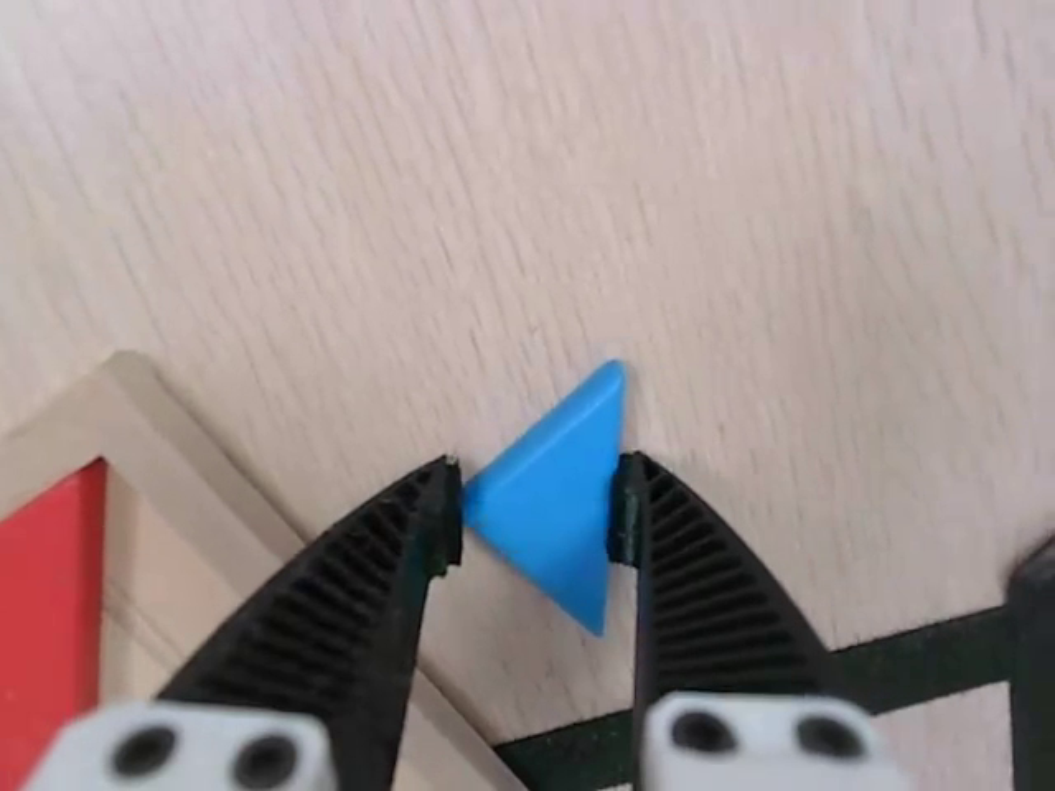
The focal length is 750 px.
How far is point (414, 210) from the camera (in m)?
0.111
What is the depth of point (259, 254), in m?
0.111
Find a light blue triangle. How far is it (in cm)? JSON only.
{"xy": [539, 503], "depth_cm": 12.1}
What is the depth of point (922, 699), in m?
0.147
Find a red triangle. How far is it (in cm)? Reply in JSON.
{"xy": [50, 539], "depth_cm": 11.6}
